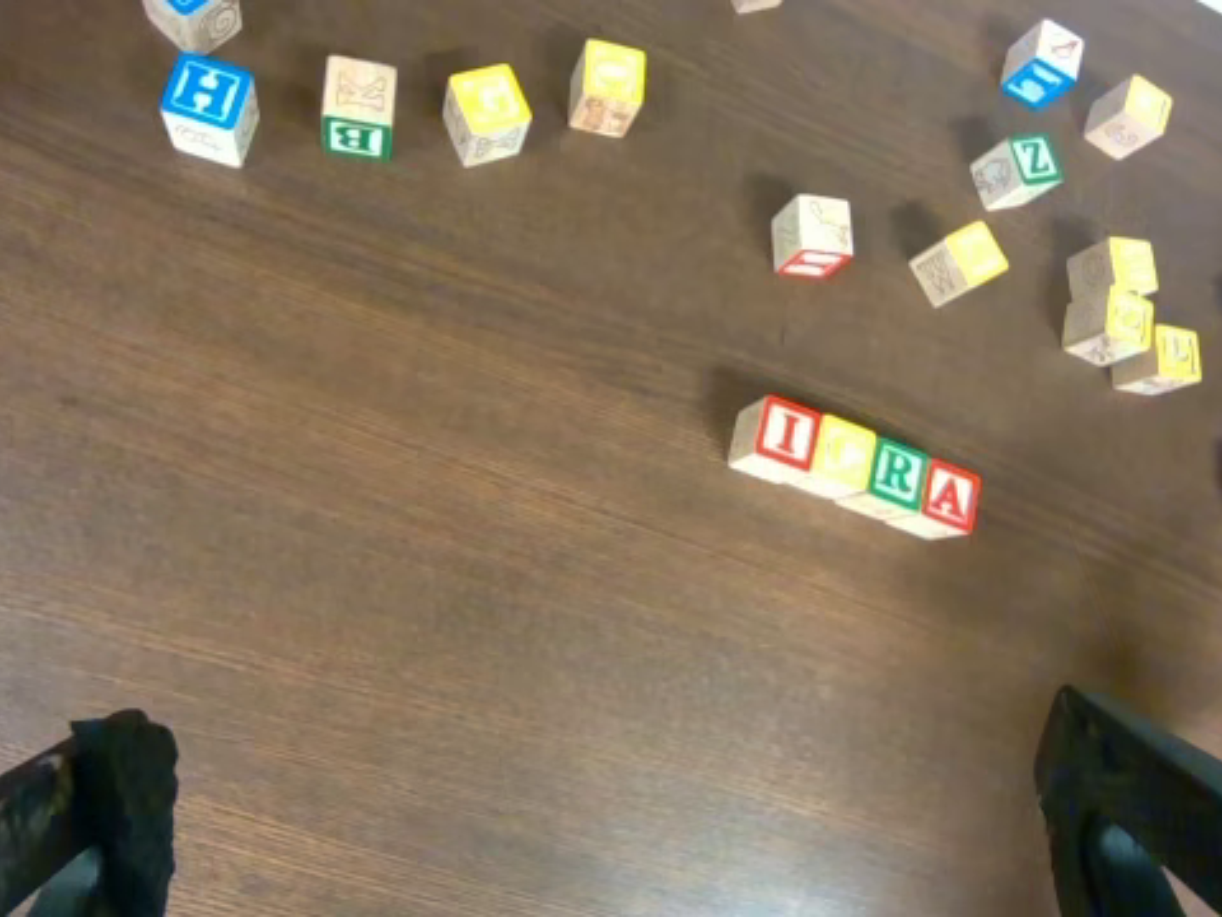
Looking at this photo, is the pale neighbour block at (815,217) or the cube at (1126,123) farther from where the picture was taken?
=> The cube
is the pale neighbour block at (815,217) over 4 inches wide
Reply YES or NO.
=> NO
